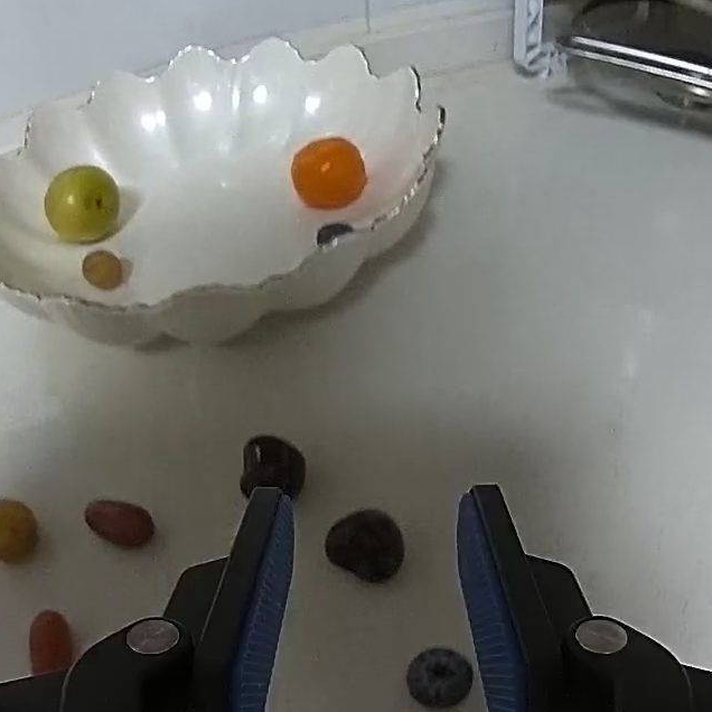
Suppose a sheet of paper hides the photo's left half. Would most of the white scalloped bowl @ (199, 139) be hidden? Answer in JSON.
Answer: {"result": "yes"}
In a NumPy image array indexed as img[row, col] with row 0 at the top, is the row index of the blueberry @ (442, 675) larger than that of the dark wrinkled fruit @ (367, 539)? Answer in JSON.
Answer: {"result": "yes"}
